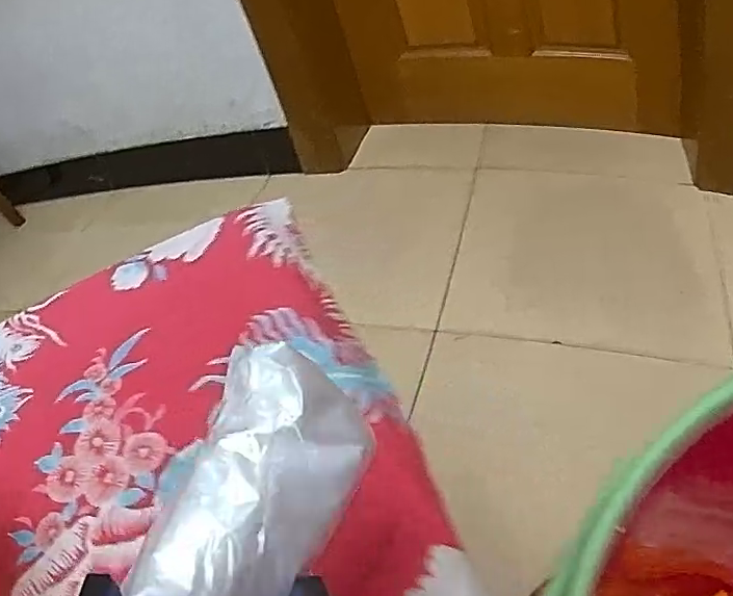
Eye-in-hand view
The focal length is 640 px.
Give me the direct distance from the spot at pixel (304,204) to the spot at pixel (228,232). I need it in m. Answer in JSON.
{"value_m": 1.07}

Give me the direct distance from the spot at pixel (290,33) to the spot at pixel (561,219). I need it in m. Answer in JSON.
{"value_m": 0.65}

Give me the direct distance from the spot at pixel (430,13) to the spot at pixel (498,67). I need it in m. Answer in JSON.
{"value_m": 0.19}

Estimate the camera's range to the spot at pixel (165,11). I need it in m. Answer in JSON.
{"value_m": 1.28}

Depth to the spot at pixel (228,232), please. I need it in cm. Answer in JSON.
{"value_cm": 36}

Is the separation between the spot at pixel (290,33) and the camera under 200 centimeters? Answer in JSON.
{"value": true}

